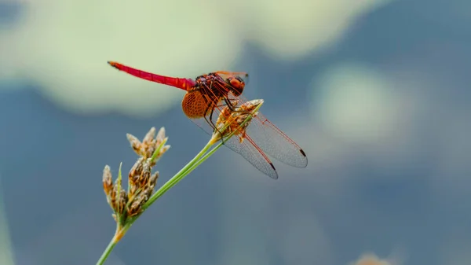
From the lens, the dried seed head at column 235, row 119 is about 0.14 m away.
